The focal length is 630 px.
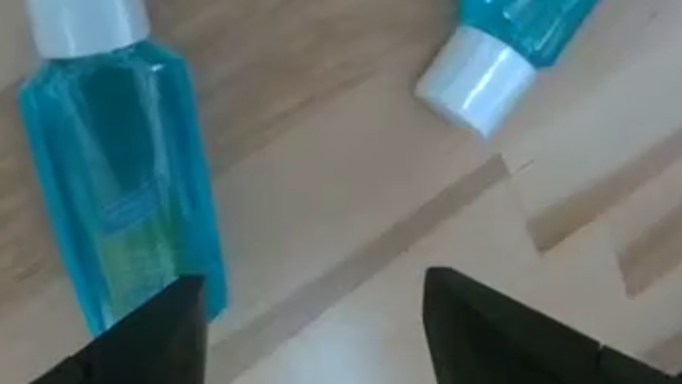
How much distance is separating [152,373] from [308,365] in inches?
5.38

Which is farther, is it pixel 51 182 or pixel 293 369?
pixel 293 369

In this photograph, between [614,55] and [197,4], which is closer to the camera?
[197,4]

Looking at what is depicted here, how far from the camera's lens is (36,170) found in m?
0.140

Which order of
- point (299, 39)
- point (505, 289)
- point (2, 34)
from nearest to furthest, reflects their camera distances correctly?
point (2, 34) < point (299, 39) < point (505, 289)

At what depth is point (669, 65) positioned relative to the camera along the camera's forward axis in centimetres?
20.7

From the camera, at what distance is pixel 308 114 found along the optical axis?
0.536 ft

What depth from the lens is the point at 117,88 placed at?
0.405 feet

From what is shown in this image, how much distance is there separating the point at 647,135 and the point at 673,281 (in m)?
0.068

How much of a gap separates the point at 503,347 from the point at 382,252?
113mm

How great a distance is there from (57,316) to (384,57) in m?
0.109

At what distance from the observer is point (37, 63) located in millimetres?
131

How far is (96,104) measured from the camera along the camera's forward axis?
0.123m

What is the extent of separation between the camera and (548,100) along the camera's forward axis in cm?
19.3

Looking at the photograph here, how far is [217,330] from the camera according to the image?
0.180 m

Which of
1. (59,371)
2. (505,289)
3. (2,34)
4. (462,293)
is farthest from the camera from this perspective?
(505,289)

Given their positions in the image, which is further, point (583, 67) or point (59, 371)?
point (583, 67)

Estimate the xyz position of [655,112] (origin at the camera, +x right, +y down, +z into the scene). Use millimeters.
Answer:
(99, -26, 213)

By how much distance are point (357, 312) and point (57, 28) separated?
4.78 inches

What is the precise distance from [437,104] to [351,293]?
2.52 inches

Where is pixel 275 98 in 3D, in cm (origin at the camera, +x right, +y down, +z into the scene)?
(-1.7, -2.4, 15.8)

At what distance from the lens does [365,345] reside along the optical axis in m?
0.205

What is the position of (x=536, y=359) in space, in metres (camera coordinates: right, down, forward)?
(0.021, 0.018, 0.073)
